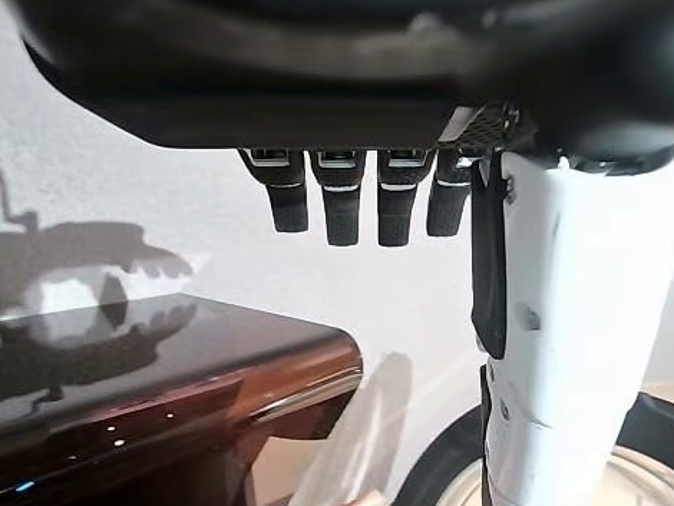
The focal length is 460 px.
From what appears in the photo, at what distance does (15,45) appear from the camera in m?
0.579

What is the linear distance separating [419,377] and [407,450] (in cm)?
14.6

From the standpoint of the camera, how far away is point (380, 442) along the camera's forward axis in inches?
33.54

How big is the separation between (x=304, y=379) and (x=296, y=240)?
0.477m

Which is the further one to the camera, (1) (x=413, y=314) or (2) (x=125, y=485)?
(1) (x=413, y=314)

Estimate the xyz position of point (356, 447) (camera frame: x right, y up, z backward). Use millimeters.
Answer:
(35, -355, -819)

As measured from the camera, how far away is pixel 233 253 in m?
0.725

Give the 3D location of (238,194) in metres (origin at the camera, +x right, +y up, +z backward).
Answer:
(-0.154, 0.092, -0.739)

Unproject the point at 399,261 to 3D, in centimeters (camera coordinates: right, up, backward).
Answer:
(12.9, -1.8, -94.7)

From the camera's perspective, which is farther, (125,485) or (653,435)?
(653,435)

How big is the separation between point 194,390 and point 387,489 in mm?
685

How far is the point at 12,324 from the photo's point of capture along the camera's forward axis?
511mm

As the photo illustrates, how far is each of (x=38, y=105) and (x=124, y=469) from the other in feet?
1.654

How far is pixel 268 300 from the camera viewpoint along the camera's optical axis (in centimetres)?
75.4

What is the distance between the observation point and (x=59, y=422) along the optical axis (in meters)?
0.247

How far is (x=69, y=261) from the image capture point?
1.929 feet

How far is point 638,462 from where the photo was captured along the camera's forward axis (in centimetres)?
37.9

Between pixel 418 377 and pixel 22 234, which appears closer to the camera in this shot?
pixel 22 234

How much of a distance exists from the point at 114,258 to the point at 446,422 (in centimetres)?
73.0

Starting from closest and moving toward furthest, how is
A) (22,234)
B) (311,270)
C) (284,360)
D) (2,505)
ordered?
(2,505) → (284,360) → (22,234) → (311,270)

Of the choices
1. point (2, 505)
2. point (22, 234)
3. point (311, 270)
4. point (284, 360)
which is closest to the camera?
point (2, 505)

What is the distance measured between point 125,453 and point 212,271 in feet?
1.501

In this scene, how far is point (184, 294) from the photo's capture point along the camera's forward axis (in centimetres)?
65.2
